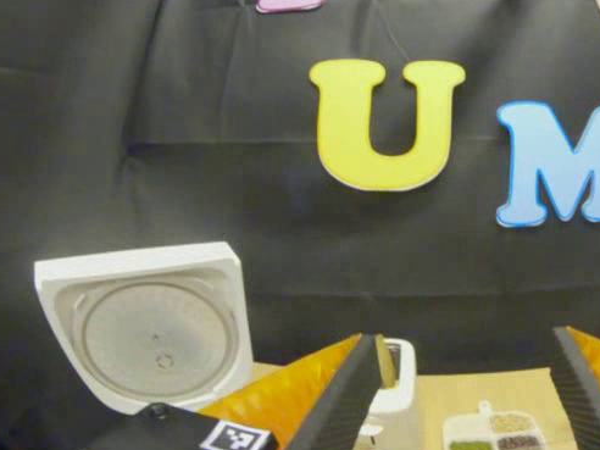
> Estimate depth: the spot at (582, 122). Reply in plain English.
Along the camera's viewing axis, the spot at (582, 122) is 0.673 m out.
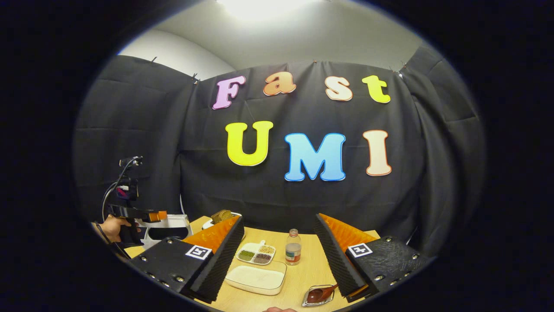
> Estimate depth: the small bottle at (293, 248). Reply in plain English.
Along the camera's viewing axis, the small bottle at (293, 248) is 0.392 m out.
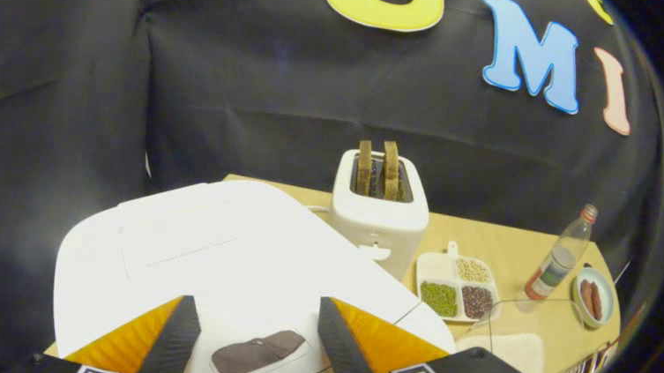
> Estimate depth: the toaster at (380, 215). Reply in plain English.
Along the camera's viewing axis, the toaster at (380, 215) is 0.372 m out.
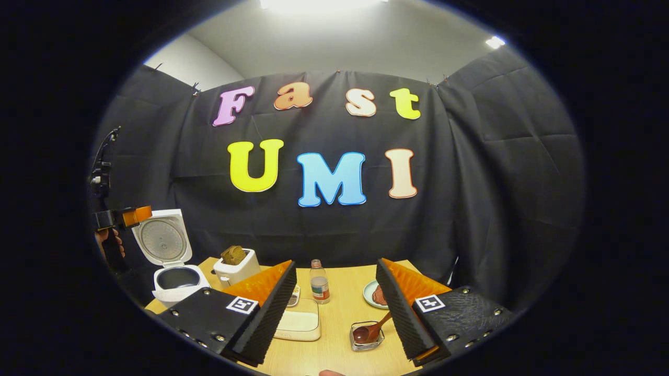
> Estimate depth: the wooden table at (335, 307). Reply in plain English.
Along the camera's viewing axis, the wooden table at (335, 307) is 0.450 m out.
